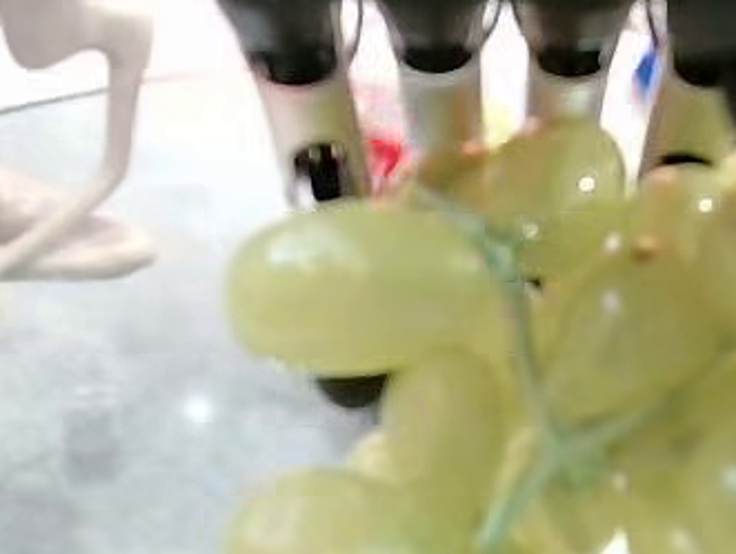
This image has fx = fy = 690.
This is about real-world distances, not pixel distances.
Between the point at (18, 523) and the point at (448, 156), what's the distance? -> 28.7 centimeters.
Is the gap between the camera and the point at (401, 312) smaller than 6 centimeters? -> Nope.
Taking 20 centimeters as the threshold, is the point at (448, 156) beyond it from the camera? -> Nope.
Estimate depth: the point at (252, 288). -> 9.3 centimeters.
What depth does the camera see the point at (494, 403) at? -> 9.5 centimeters.
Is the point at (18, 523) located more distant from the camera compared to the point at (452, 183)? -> Yep.
